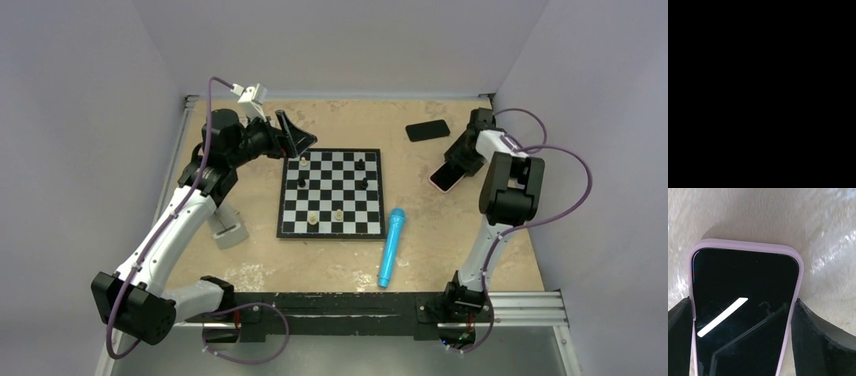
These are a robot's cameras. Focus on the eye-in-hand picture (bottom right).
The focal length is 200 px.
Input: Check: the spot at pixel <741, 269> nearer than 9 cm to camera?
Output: no
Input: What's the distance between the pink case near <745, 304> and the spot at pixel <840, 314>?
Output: about 0.075 m
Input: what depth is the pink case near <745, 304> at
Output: about 0.141 m
